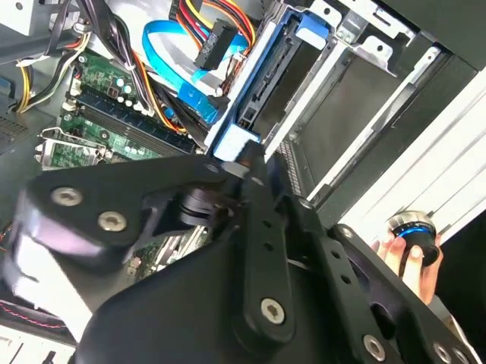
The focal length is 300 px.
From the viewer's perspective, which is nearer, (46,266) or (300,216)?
(46,266)

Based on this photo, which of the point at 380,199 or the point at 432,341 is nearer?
the point at 432,341

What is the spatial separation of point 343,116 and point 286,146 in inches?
3.18

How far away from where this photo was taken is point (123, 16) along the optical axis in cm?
30.2

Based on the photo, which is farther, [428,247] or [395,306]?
[428,247]

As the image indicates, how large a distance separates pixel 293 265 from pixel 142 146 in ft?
0.974

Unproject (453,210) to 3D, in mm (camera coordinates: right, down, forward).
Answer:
(295, 42, 415)

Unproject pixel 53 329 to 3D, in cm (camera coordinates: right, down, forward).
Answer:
(-19.2, 15.2, 30.4)

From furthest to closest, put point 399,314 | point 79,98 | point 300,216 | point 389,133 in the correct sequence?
point 79,98, point 389,133, point 300,216, point 399,314

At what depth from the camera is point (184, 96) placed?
0.500 feet

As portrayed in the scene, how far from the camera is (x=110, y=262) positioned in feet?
0.215

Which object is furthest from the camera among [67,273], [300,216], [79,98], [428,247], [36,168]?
[428,247]

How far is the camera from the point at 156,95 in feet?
0.914

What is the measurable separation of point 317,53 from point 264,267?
14.1 centimetres

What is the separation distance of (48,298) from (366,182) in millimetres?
176

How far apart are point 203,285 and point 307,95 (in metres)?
0.145

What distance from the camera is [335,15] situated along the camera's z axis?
0.155 metres

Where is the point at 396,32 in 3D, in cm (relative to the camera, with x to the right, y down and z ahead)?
(7.8, -7.5, 15.0)

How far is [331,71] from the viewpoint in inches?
12.57

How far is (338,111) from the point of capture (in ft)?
0.916

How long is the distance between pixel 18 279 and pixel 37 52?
0.230 m

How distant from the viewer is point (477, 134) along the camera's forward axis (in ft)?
1.171

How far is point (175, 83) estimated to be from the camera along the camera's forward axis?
15.3cm
